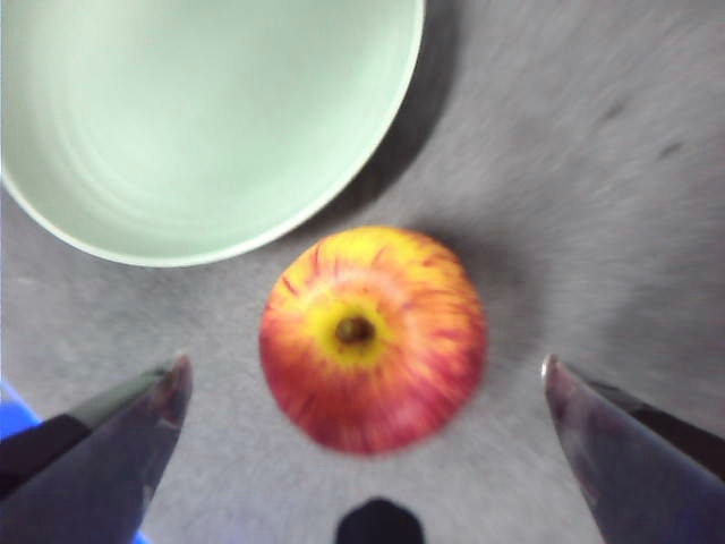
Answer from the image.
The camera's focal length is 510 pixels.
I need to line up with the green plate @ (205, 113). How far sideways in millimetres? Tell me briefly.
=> Roughly 75 mm to the left.
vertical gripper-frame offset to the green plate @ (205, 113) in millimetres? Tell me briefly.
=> 54 mm up relative to the gripper axis.
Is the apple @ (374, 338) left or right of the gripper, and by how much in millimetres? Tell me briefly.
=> Estimate: 1 mm to the right.
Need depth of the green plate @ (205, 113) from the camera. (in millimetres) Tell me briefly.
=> 232 mm.
